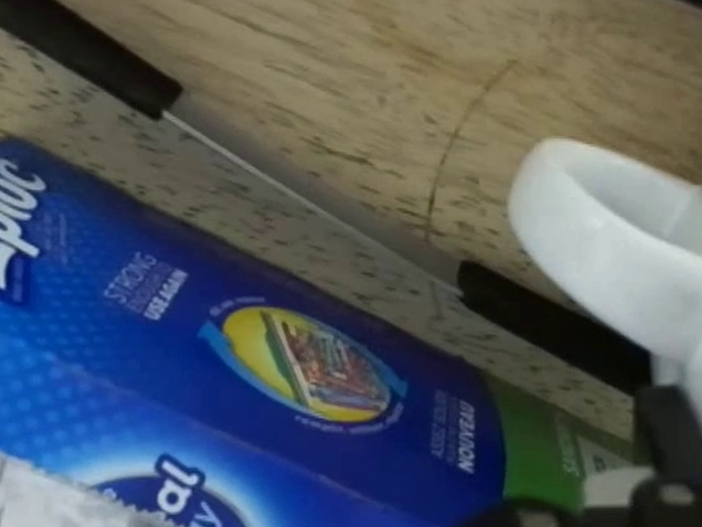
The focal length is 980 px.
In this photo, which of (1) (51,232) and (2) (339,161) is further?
(2) (339,161)

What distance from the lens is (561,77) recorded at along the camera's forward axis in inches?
8.99

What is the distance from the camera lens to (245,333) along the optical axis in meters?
0.217

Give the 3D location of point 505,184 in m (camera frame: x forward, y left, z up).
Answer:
(0.240, -0.038, 0.020)

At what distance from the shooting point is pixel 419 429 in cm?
21.5

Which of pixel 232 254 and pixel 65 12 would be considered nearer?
pixel 65 12

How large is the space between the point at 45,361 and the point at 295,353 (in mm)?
55

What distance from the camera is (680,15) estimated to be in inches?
8.65

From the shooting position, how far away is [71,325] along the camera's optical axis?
0.192 meters

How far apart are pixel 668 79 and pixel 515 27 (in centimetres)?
3.8

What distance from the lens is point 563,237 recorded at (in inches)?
6.29

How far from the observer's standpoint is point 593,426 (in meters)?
0.260

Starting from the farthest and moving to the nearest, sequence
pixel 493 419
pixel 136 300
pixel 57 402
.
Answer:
pixel 493 419
pixel 136 300
pixel 57 402

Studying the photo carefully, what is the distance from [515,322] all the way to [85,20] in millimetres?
114

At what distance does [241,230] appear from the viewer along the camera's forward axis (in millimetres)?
252

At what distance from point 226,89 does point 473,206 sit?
0.209 ft

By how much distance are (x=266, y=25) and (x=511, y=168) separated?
0.065 meters

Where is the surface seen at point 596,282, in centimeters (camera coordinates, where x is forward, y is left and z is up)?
(15.6, -4.0, -0.3)

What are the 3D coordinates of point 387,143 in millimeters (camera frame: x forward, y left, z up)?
(239, -9, 29)

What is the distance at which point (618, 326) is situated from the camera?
0.156 m

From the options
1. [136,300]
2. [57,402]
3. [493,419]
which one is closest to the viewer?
[57,402]

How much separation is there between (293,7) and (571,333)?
0.326 feet

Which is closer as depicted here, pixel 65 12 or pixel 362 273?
pixel 65 12
